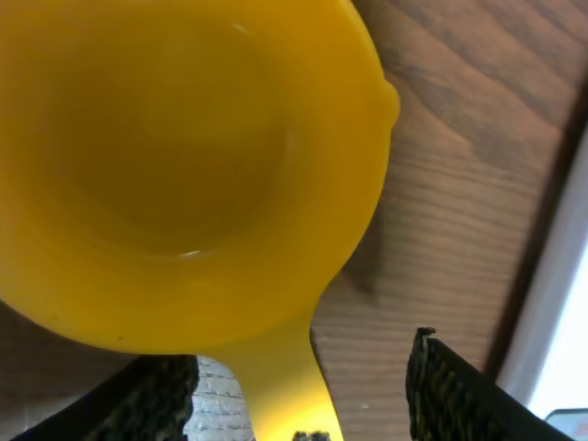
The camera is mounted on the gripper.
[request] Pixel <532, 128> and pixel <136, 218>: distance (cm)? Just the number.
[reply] 12.1
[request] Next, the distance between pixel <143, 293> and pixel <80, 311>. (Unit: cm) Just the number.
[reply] 1.2
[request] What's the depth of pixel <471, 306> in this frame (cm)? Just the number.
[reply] 13.2
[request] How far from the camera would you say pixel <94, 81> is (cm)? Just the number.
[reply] 7.5
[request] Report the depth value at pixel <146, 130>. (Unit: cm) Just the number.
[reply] 8.1
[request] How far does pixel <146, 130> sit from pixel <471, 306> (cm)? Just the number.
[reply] 11.4
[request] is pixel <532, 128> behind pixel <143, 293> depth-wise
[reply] yes
